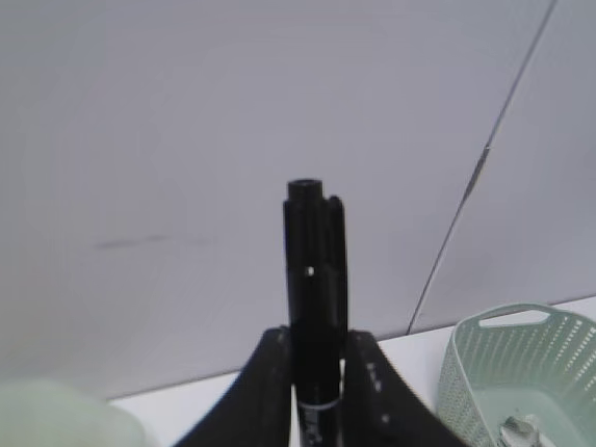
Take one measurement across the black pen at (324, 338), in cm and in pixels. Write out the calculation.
Real span ≈ 1.2 cm
Endpoints: (292, 340), (344, 338)
Span in the image = √((344 - 292)² + (340 - 338)²) = 52 px
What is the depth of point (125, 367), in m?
0.409
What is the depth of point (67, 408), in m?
0.362
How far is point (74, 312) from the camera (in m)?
0.356
